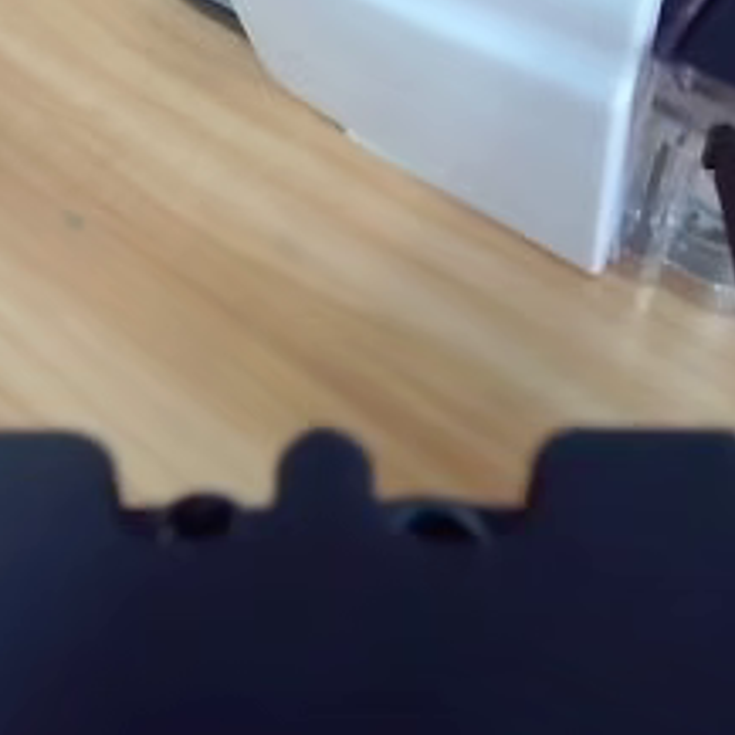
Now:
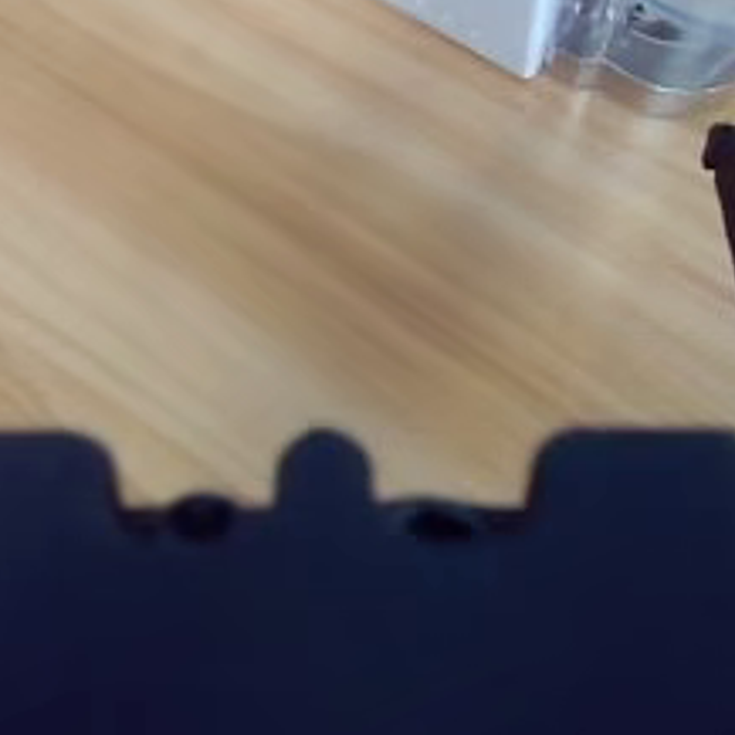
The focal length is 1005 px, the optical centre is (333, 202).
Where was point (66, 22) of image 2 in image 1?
[173, 217]
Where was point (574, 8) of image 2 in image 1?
[635, 215]
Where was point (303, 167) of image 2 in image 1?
[385, 355]
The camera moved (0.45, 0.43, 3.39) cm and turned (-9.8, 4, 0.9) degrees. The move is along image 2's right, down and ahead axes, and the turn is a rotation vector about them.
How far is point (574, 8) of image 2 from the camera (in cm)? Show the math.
Match in image 1: (635, 215)
Lens distortion: small
Without the rotation = (635, 215) rotated by (9.8, -4, -0.9) degrees = (562, 39)
Disparity in y = 39 - 8 = 31 px
Pixels from centre = 39 - 202 = -163 px
Depth = (focal length × move down - pixels from centre × move ahead) / disparity = (1005 × 0.43 - (-163) × 3.39) / 31 = (432.15 - (-552.57)) / 31 = 984.72 / 31 = 31.8 cm
